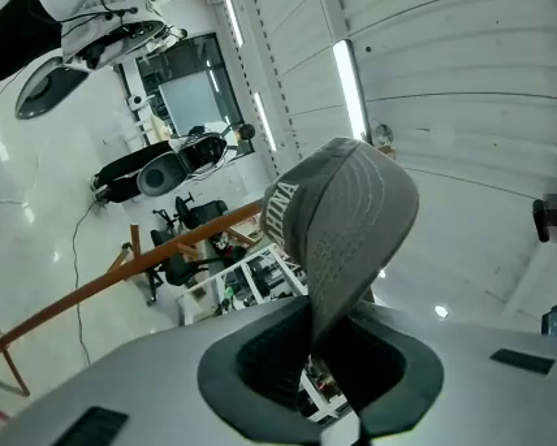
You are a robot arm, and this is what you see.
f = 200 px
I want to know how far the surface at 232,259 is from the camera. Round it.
5.5 m.
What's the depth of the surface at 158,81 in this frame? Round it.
4.0 m.
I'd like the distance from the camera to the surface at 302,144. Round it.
3.5 m.
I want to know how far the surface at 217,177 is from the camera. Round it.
5.0 m.
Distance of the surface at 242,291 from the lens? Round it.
2.5 m.
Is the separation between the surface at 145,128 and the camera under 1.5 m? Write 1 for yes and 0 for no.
0
